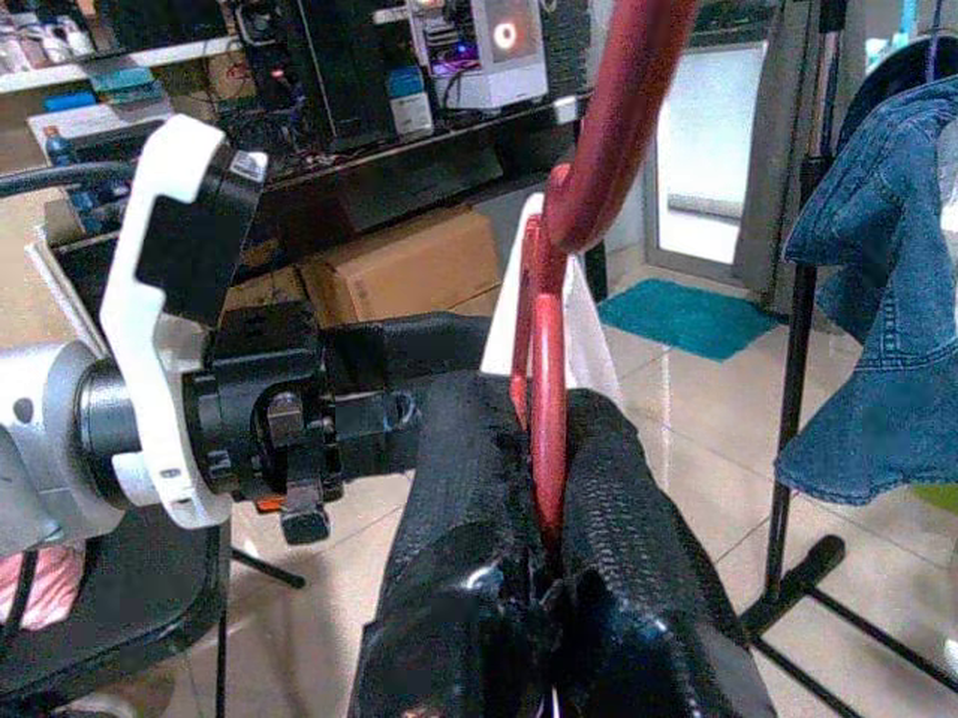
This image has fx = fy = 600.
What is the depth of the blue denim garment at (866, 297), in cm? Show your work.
True size ≈ 31.5 cm
Edges: (866, 120), (866, 501)
Size in pixels = 501 − 120 = 381 px
Distance = focal length × true size / size in pixels = 600 × 31.5 / 381 = 49.6 cm
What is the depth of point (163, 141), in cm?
13.6
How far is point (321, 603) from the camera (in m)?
1.069
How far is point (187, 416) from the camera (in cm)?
15.8
